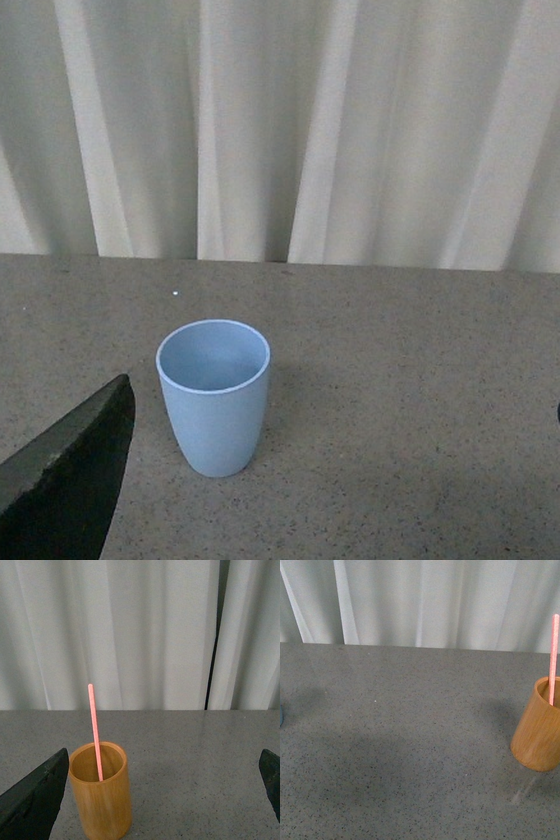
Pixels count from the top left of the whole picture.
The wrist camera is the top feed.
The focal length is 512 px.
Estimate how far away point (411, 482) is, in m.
0.392
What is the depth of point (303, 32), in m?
0.545
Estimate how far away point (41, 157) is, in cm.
62.1
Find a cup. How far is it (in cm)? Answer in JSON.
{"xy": [215, 402], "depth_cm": 32.6}
